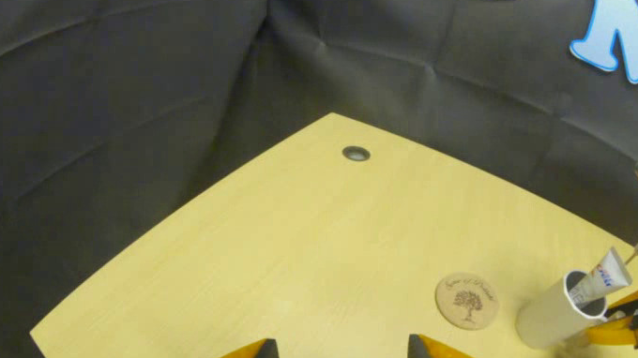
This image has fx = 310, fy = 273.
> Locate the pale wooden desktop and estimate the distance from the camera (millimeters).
column 311, row 259, 397 mm
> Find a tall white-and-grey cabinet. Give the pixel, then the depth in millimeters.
not in view
